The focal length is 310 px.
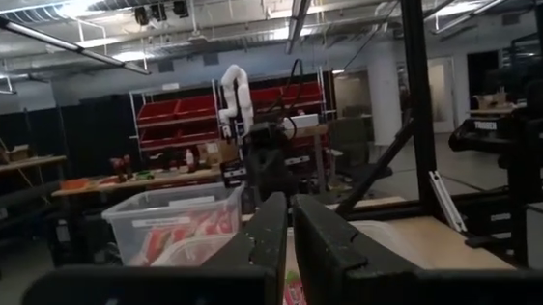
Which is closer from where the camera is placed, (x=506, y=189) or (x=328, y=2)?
(x=506, y=189)

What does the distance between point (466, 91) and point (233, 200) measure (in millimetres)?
5343

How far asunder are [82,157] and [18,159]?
2.208 ft

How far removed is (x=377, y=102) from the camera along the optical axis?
194.83 inches

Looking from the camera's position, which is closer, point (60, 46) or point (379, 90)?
point (60, 46)

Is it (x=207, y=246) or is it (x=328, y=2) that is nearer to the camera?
(x=207, y=246)

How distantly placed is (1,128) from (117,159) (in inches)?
88.13

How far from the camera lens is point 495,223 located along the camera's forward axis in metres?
0.749

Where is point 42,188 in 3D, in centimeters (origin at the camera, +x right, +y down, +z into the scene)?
(-254.8, 40.2, 339.4)

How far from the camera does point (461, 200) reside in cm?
77.6

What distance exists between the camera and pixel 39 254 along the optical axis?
10.764 feet

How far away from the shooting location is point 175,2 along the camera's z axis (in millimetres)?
4299

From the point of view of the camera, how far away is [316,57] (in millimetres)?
5027

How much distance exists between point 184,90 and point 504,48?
4.918 m

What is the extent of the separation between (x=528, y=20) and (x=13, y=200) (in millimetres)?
7197

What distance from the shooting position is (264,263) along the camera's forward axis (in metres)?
0.060

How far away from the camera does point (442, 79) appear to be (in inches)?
190.43

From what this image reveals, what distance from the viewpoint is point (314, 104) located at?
4782 millimetres

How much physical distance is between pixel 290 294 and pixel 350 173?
10.927ft

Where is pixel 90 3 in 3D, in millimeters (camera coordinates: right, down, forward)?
(-2189, -1805, 3717)

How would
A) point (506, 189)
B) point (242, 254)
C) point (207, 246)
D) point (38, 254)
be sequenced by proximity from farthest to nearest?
point (38, 254), point (506, 189), point (207, 246), point (242, 254)

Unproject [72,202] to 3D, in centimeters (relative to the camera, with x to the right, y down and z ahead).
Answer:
(-189.7, 47.5, 293.0)

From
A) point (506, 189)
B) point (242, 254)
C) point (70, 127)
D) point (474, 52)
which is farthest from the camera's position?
point (474, 52)
